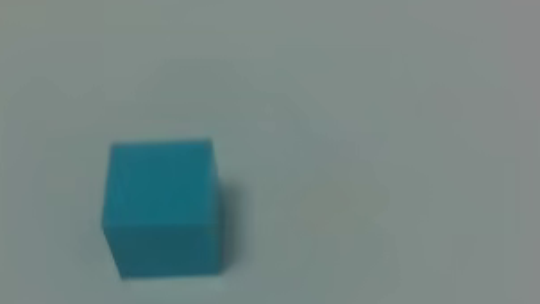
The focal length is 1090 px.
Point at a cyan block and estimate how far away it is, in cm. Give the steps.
Location: (163, 192)
Edge pixels: (158, 144), (164, 276)
Span in pixels = sqrt((164 - 158)^2 + (276 - 144)^2) = 132 px
Actual span ≈ 5.2 cm
Depth = focal length * actual span / span in pixels = 1090 * 5.2 / 132 = 42.9 cm
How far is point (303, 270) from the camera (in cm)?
43.2
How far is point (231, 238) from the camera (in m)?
0.45
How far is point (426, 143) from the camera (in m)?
0.46
